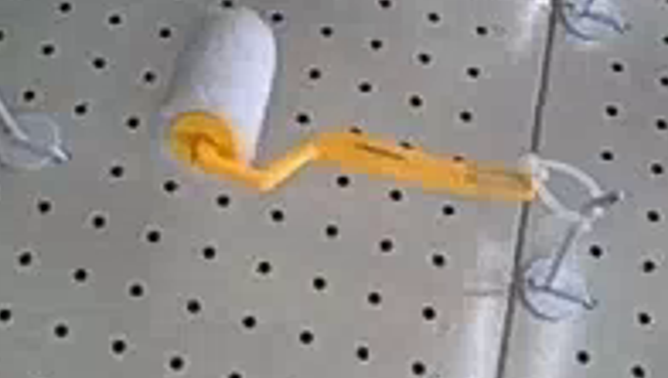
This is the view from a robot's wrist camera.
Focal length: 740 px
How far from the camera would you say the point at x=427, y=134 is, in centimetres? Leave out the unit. 42.5
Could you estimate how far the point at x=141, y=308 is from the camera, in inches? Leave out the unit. 14.1
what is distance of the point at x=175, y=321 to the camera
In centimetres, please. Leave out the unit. 35.8
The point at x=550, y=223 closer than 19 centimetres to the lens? No.
